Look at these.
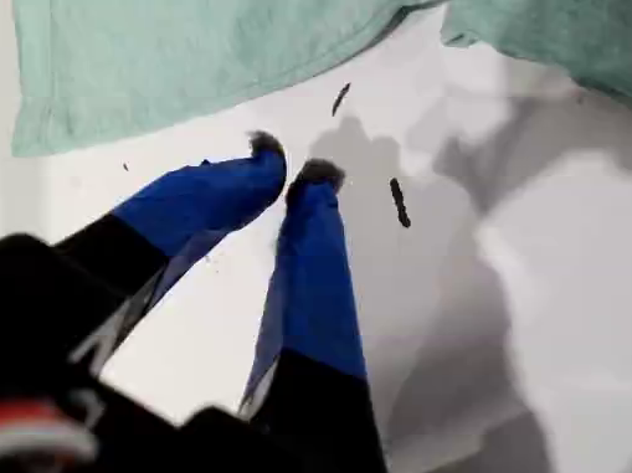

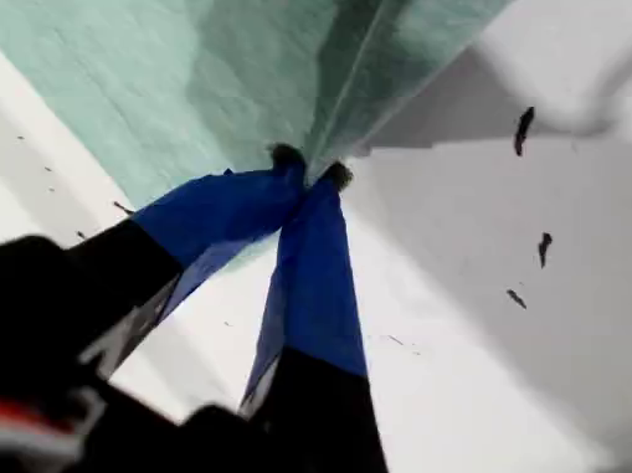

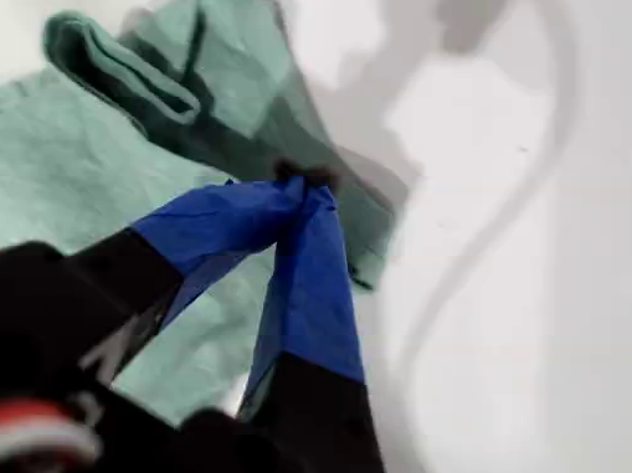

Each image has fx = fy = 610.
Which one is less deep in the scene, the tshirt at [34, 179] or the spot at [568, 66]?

spot at [568, 66]

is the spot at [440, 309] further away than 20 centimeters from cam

Yes

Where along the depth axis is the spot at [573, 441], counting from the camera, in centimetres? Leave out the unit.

24.9

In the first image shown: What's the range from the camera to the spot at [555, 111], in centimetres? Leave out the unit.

17.6

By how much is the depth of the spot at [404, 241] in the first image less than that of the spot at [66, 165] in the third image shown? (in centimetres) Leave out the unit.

6.1

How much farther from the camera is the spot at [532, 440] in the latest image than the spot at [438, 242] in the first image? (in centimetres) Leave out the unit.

5.7

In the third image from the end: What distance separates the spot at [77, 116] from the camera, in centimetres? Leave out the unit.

26.0

